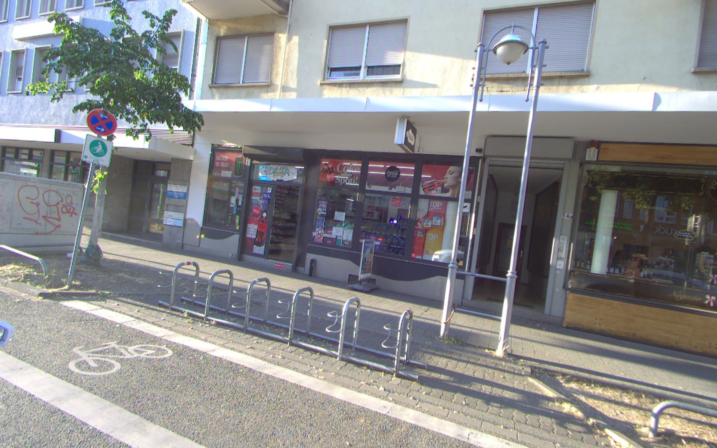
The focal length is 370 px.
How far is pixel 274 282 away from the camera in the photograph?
8324mm

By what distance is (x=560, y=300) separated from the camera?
7543 mm

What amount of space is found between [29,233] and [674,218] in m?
20.8

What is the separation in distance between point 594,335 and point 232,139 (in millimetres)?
10285

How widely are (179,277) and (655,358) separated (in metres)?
8.78

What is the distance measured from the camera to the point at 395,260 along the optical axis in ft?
29.2

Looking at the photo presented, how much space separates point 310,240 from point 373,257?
1.90 meters

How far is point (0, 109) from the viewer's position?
1594cm

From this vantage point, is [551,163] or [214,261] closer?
[551,163]

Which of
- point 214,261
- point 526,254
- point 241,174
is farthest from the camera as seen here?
point 526,254

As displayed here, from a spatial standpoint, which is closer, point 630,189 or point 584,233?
point 630,189

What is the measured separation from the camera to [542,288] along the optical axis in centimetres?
1018

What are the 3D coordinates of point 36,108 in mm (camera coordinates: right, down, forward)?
(-13129, -4913, 14943)

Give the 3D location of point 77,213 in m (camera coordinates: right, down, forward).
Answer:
(-6.80, -0.47, 8.88)

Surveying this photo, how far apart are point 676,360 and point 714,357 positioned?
103 cm

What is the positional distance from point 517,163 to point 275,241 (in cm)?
779

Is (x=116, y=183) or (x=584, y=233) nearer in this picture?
(x=584, y=233)

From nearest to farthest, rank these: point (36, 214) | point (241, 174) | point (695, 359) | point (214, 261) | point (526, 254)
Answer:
point (695, 359), point (36, 214), point (214, 261), point (241, 174), point (526, 254)

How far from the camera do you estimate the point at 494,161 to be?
810 cm

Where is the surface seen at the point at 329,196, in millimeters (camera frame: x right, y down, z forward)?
(-1662, -1974, 20079)

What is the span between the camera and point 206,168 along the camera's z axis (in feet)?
37.4

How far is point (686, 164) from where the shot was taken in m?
6.78

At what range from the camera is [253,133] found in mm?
10700
